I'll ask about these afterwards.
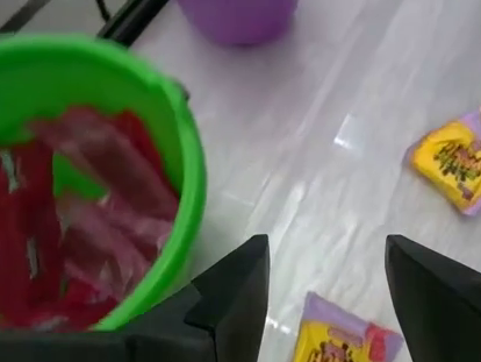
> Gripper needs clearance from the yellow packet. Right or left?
left
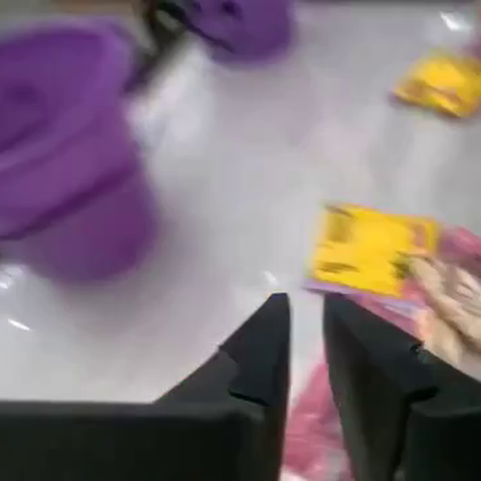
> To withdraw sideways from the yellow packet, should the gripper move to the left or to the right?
left
